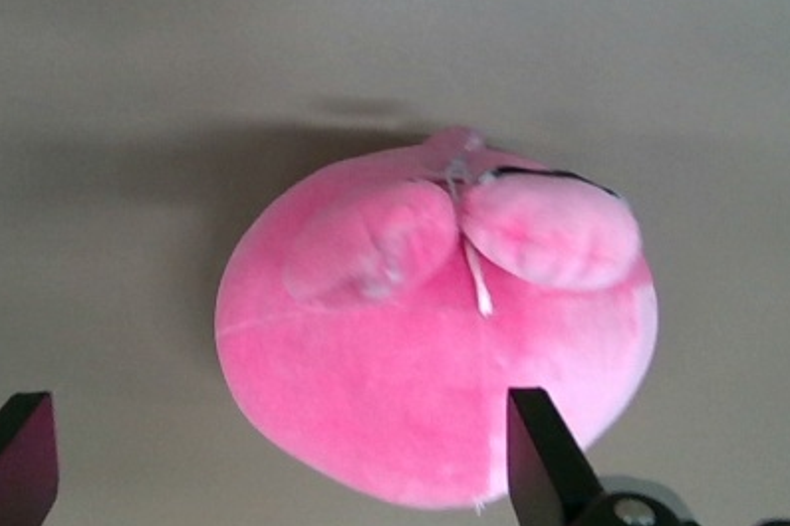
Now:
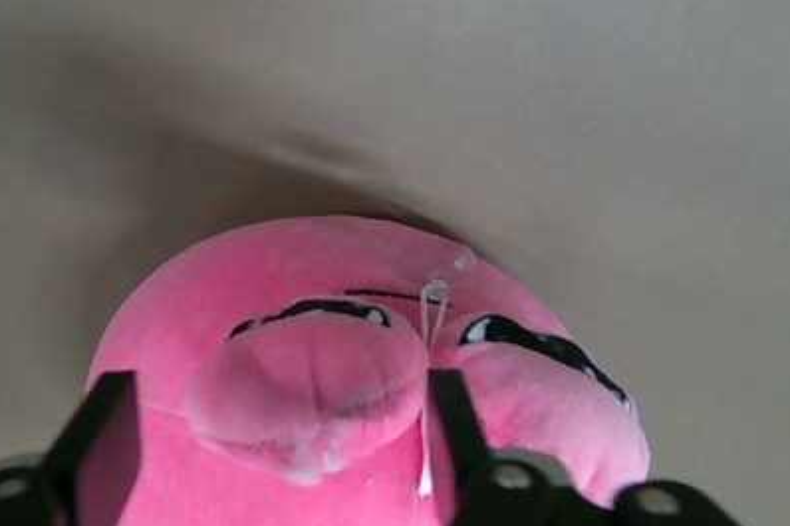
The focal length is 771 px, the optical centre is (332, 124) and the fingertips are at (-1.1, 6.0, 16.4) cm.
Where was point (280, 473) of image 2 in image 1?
[363, 299]
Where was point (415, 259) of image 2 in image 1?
[437, 154]
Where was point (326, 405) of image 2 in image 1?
[379, 239]
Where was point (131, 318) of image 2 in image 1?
[235, 270]
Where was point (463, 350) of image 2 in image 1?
[479, 186]
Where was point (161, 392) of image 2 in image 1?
[271, 305]
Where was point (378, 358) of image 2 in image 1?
[407, 199]
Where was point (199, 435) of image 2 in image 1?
[302, 301]
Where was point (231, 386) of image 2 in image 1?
[312, 253]
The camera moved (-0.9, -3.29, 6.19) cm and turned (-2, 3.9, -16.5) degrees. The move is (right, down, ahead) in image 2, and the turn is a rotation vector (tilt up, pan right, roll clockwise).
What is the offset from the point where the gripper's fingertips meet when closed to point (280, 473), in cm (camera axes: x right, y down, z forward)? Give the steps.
Same point in image 1: (363, 299)
Lens distortion: small
Corrected for the turn = (363, 299) rotated by (2, -3.9, 16.5) degrees = (264, 266)
Parallax in y = 266 - 473 = -207 px
Pixels from centre = 266 - 124 = 142 px
Depth = (focal length × move down - pixels from centre × move ahead) / parallax = (771 × (-3.29) - 142 × 6.19) / (-207) = (-2536.59 - 878.98) / (-207) = -3415.57 / (-207) = 16.5 cm
Right of the camera = (x - centre x) × depth / focal length = (280 - 332) × 16.5 / 771 = -1.1 cm
Down from the camera = (y - centre y) × depth / focal length = (473 - 124) × 16.5 / 771 = 7.5 cm
From the fingertips = (right, down, depth) - fingertips = (-1.1, 7.5, 16.5) - (-1.1, 6.0, 16.4) = (0.0, 1.5, 0.1) cm
Is that point where the fingertips would close? maybe
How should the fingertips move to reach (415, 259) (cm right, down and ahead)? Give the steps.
Same point in image 1: (437, 154)
Lens distortion: small
Corrected for the turn = (437, 154) rotated by (2, -3.9, 16.5) degrees = (376, 148)
Parallax in y = 148 - 259 = -111 px
Pixels from centre = 148 - 124 = 24 px
Depth = (focal length × move down - pixels from centre × move ahead) / parallax = (771 × (-3.29) - 24 × 6.19) / (-111) = (-2536.59 - 148.56) / (-111) = -2685.15 / (-111) = 24.2 cm
Right of the camera = (x - centre x) × depth / focal length = (415 - 332) × 24.2 / 771 = 2.6 cm
Down from the camera = (y - centre y) × depth / focal length = (259 - 124) × 24.2 / 771 = 4.2 cm
From the fingertips = (right, down, depth) - fingertips = (2.6, 4.2, 24.2) - (-1.1, 6.0, 16.4) = (3.7, -1.8, 7.8) cm
Is that point where the fingertips would close? no
